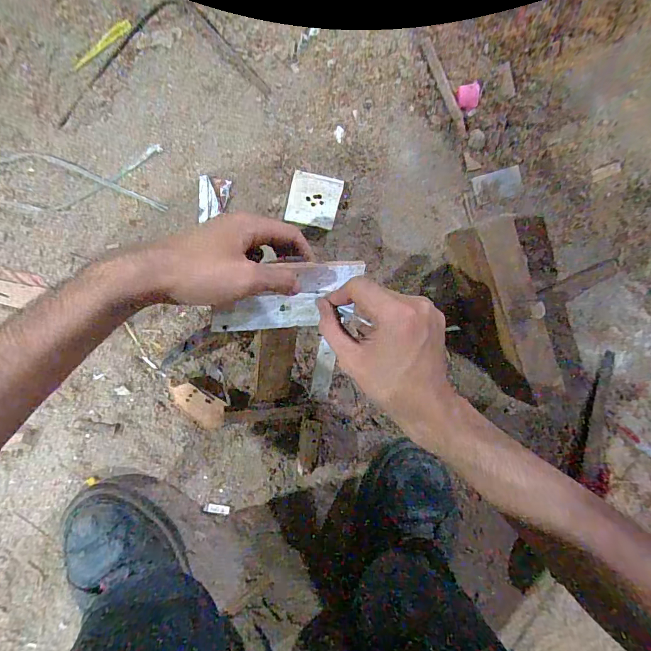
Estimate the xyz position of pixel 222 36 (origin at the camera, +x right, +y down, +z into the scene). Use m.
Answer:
(-0.101, -0.283, 0.392)

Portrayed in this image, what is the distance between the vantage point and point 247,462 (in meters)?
0.45

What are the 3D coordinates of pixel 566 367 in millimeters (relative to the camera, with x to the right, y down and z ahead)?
(281, 49, 467)

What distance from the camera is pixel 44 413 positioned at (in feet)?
1.37

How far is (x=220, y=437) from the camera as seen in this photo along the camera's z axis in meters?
0.44

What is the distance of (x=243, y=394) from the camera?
17.51 inches

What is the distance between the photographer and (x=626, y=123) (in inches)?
17.24

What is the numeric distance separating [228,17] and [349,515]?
52.9 centimetres

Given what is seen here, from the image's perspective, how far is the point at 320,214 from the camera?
0.41 metres

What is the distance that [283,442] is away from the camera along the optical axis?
17.52 inches

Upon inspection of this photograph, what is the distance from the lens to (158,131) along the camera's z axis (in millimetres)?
393

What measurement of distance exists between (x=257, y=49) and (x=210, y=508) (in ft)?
1.59

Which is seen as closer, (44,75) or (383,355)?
(383,355)

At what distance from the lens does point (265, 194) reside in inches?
16.45

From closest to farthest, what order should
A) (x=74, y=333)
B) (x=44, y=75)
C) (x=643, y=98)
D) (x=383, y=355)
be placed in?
(x=74, y=333) < (x=383, y=355) < (x=44, y=75) < (x=643, y=98)

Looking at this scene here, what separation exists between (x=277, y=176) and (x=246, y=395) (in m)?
0.24

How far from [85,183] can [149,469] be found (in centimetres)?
30.2

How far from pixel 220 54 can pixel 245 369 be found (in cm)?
31.9

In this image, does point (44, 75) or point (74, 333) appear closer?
point (74, 333)

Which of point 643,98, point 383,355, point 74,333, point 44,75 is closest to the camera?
point 74,333

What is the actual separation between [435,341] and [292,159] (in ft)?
0.81

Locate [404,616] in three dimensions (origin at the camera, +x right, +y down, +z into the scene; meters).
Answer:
(0.074, 0.275, 0.378)

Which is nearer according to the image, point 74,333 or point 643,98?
point 74,333
